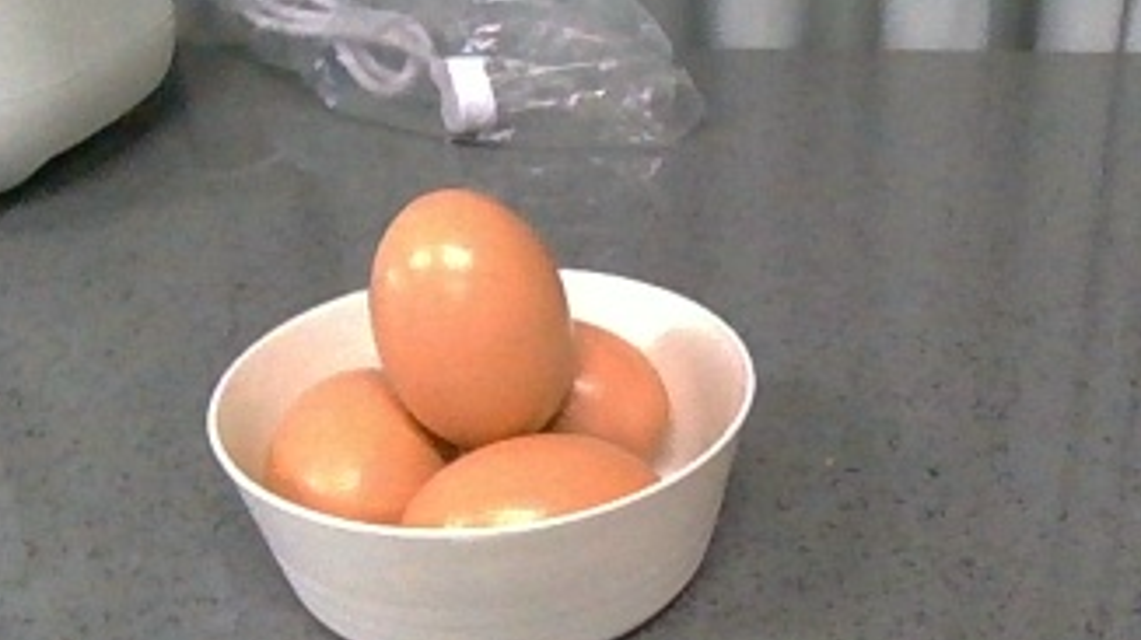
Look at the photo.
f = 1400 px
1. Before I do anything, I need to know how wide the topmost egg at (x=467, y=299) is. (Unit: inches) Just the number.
1.6
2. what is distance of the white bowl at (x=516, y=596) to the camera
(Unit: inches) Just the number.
10.9
